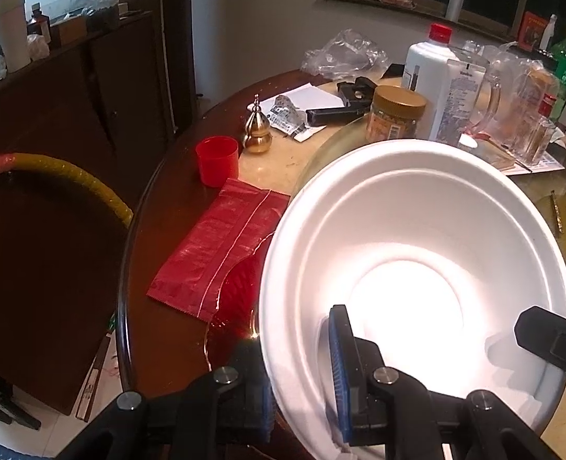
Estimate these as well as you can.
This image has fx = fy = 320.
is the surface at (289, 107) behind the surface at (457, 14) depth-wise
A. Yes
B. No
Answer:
B.
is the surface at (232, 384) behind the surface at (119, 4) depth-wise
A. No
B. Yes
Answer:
A.
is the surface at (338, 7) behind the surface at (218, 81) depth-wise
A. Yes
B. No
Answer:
B.
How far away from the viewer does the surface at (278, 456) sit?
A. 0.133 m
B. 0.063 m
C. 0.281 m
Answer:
A.
